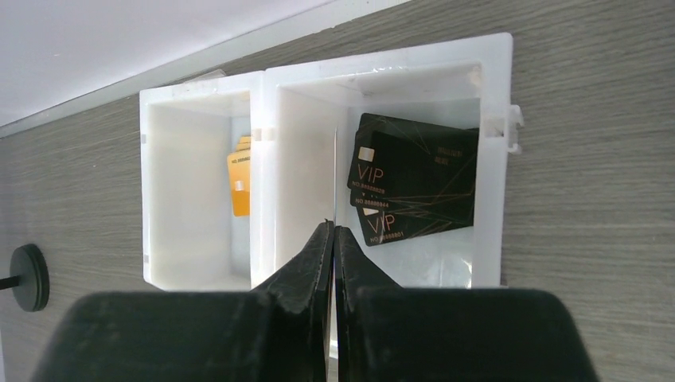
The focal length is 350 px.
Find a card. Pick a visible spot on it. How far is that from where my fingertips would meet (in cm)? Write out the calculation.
Where the fingertips would meet: at (332, 231), depth: about 14.9 cm
Card: at (237, 158), depth: about 28.7 cm
Forward = object depth - fingertip depth = 28.7 - 14.9 = 13.8 cm
Right of the fingertips: about -8.2 cm
Down from the fingertips: about -4.5 cm
Total distance = sqrt(forward^2 + right^2 + down^2) = sqrt(13.8^2 + (-8.2)^2 + (-4.5)^2) = 16.7 cm
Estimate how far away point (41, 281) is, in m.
0.525
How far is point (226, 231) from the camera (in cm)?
30.4
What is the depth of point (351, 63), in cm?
15.6
